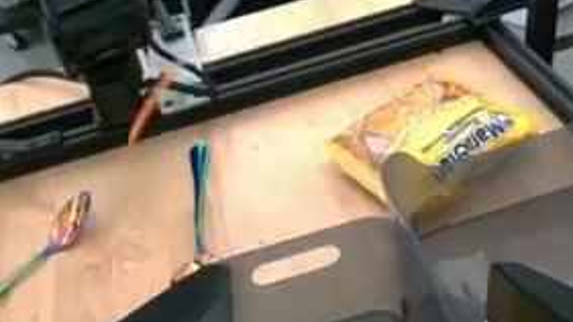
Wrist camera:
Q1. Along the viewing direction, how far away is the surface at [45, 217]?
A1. I'd say 23.3 in.

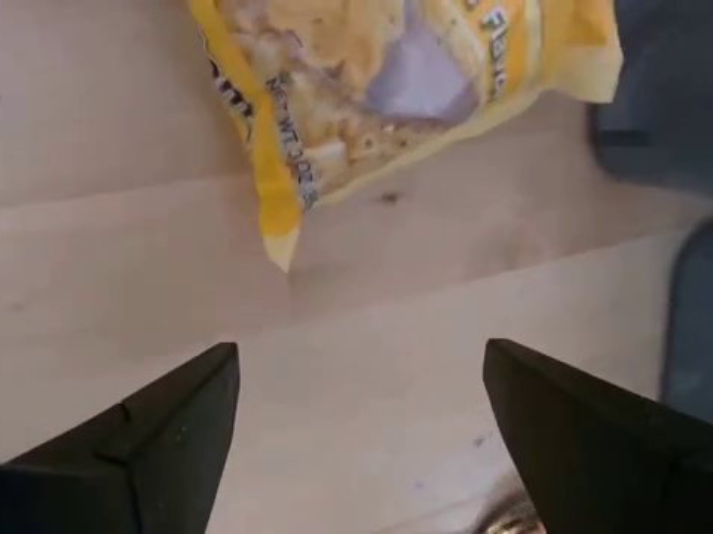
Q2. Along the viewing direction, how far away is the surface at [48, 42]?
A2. I'd say 4.1 in.

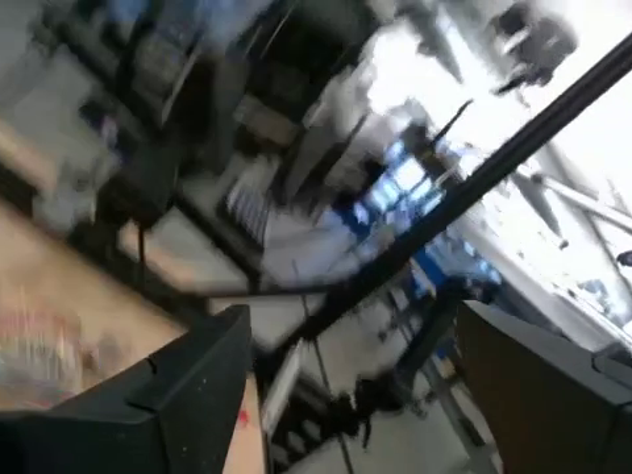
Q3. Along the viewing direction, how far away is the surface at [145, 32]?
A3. I'd say 10.0 in.

